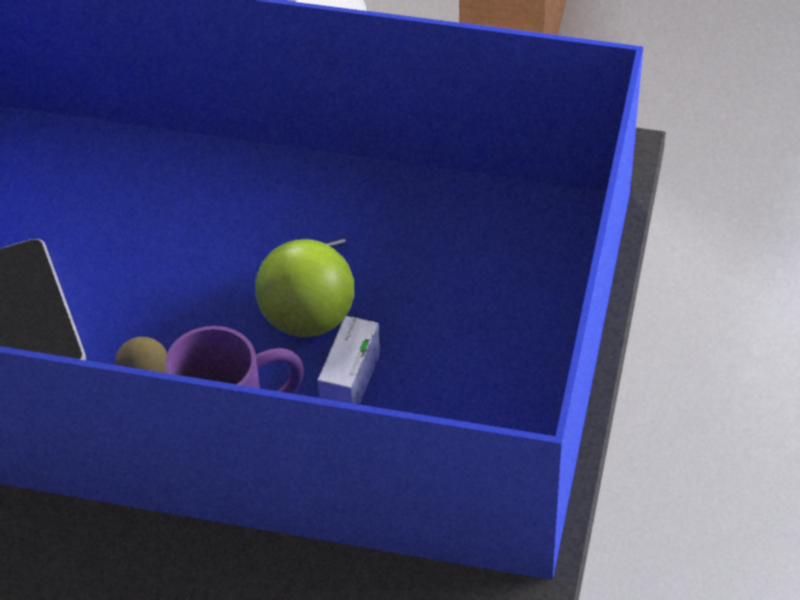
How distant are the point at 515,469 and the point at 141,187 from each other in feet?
1.703

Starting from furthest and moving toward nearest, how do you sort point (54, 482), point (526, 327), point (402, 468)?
point (526, 327)
point (54, 482)
point (402, 468)

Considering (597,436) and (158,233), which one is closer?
(597,436)

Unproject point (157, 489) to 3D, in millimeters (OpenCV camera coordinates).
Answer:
(-182, 142, 1463)

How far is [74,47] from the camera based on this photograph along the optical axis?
1697 millimetres

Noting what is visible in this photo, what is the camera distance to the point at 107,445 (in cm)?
143.2

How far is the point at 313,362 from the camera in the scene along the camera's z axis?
61.93 inches

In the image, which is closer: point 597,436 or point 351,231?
point 597,436

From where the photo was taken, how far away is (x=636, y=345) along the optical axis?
262.2 cm

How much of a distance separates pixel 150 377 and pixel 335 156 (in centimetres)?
42.6

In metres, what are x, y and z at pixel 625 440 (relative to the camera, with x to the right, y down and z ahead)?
(0.291, 0.181, 2.521)

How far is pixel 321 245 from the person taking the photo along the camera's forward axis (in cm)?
155.8

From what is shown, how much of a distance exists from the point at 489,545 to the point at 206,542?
0.706 ft

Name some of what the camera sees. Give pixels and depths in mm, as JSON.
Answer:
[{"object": "phone", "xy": [34, 303], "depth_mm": 1610}]

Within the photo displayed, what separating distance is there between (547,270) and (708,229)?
116.9 centimetres

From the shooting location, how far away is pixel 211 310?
1.611 meters

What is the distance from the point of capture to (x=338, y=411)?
1.337 metres

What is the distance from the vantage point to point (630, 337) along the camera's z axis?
2.632 meters
